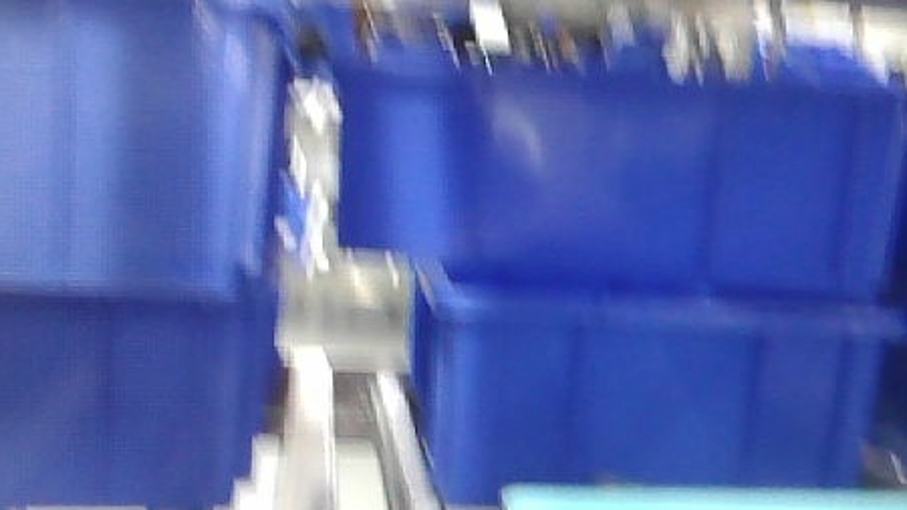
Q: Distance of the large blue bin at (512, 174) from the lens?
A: It's roughly 0.750 m from the lens.
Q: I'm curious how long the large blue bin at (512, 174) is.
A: 0.423 m.
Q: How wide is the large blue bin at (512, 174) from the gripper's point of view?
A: roughly 0.160 m
